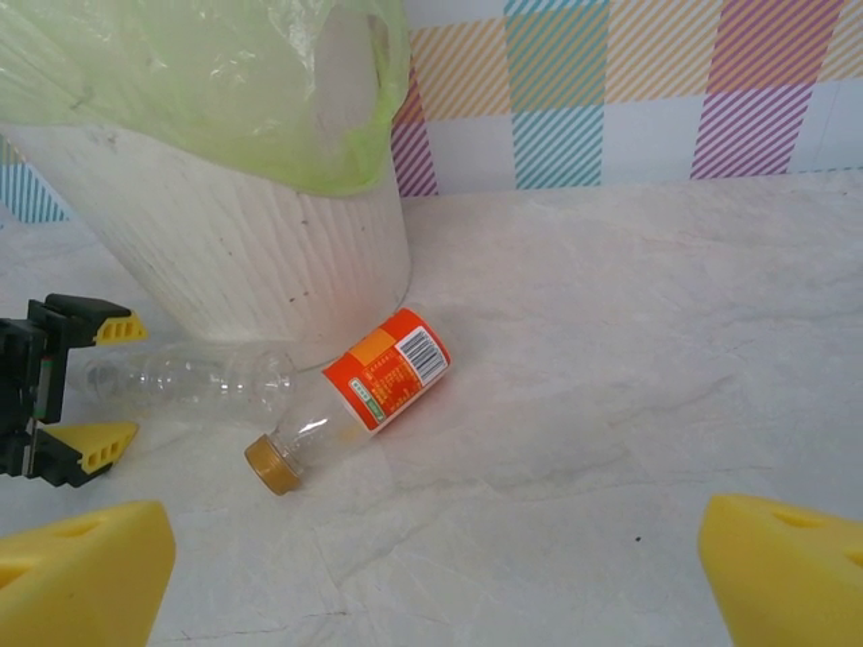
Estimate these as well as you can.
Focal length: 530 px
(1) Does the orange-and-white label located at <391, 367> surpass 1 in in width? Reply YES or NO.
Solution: YES.
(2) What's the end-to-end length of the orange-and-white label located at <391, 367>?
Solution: close to 3.0 in
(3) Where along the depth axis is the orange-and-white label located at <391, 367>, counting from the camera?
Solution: 14.0 in.
